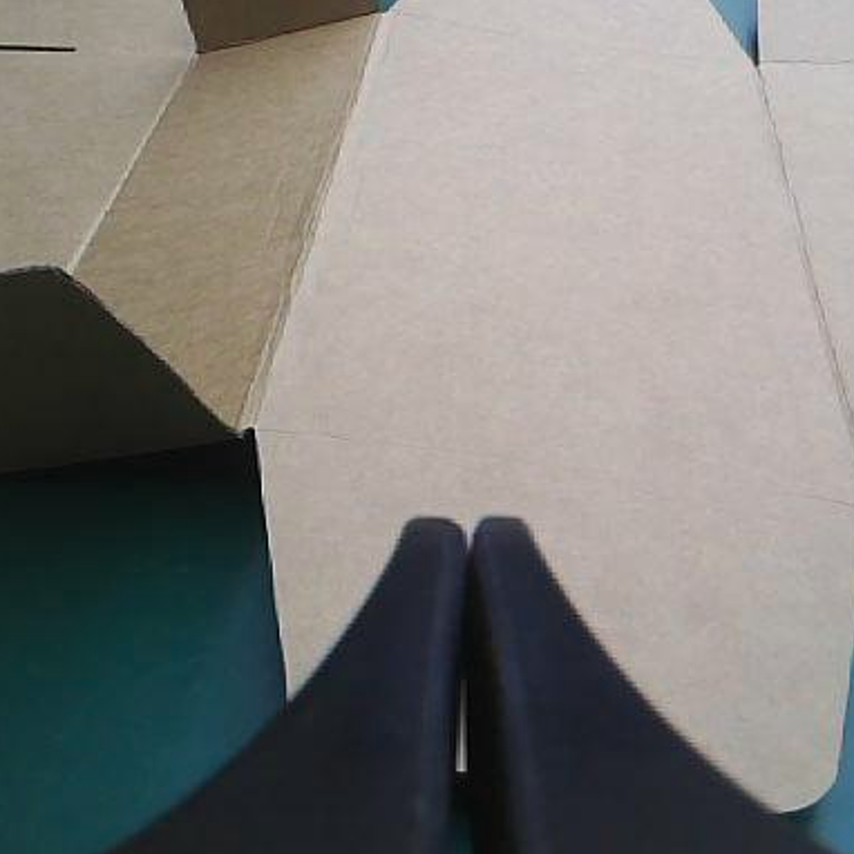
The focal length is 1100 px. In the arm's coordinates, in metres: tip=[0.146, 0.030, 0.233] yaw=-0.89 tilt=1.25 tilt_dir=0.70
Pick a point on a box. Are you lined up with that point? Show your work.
Box: at (568, 222)
Spot straight below the gripper: below the image
Gap right in the image ≈ 0.033 m
Gap up in the image ≈ 0.260 m
Image right, in the arm's axes = (cos(yaw), sin(yaw)) = (cos(-0.89), sin(-0.89)) = (0.629, -0.777)
Image up, in the arm's axes = (-sin(yaw), cos(yaw)) = (0.777, 0.629)
Move = gap right × image right + gap up × image up = 0.033 × (0.629, -0.777) + 0.260 × (0.777, 0.629) = (0.223, 0.138) m
New position = tip + move = (0.146, 0.030) + (0.223, 0.138) = (0.369, 0.168) m
Length of the move = √(0.223² + 0.138²) = 0.262 m
Lined up (within 0.02 m)? 0.262 ≥ 0.02, so no
